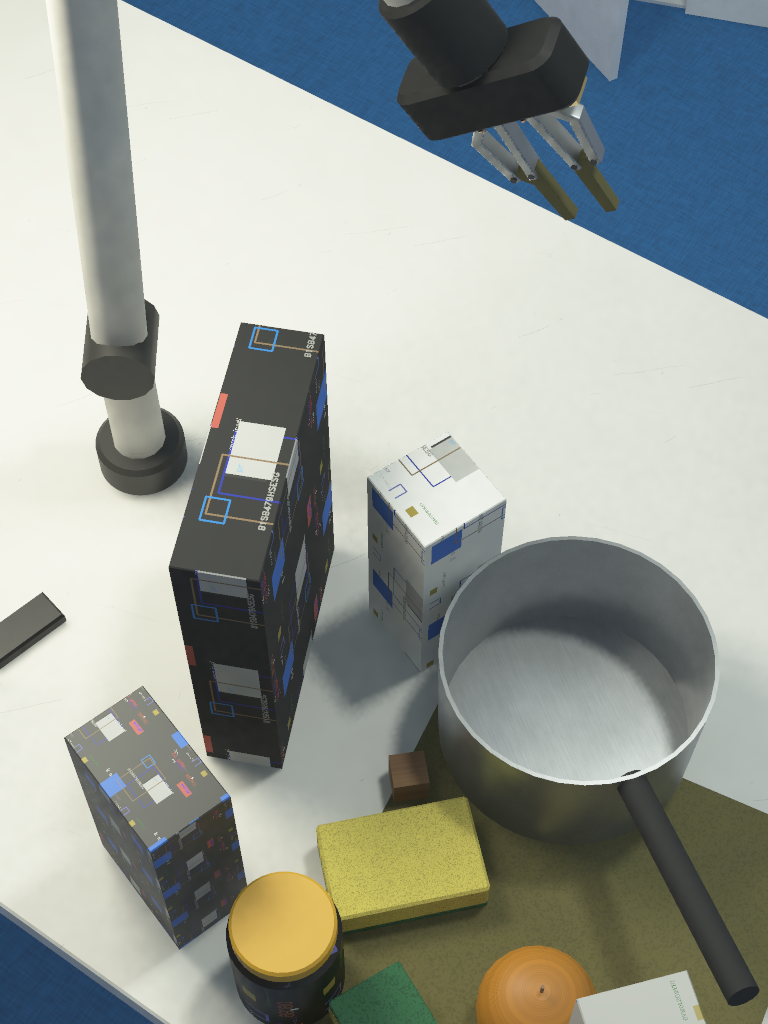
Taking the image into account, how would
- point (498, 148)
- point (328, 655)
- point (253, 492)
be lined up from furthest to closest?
point (328, 655) > point (498, 148) > point (253, 492)

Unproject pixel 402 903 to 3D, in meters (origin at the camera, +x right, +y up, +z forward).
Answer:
(0.013, -0.275, 1.216)

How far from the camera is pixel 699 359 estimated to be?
1.52m

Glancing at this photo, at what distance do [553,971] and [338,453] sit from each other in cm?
50.0

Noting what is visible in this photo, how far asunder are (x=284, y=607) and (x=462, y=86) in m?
0.37

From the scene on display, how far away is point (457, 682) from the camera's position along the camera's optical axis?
4.407 feet

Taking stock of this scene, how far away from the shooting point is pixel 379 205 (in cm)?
162.0

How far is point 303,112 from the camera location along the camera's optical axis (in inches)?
66.35

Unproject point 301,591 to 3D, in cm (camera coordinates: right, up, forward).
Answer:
(-6.0, -5.8, 126.4)

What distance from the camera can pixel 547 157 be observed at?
101.78 inches

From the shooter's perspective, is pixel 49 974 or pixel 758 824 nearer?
pixel 758 824

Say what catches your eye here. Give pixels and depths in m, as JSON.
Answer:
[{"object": "jar", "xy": [286, 949], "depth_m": 1.117}, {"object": "box", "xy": [160, 815], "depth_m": 1.092}]

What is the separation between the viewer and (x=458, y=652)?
1.33 meters

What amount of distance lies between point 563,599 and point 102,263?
43.9cm

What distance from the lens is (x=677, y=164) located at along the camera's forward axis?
101.47 inches

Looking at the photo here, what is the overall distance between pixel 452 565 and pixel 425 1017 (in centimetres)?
31.3

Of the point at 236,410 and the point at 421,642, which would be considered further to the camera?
the point at 421,642

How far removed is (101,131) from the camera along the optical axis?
111.2cm
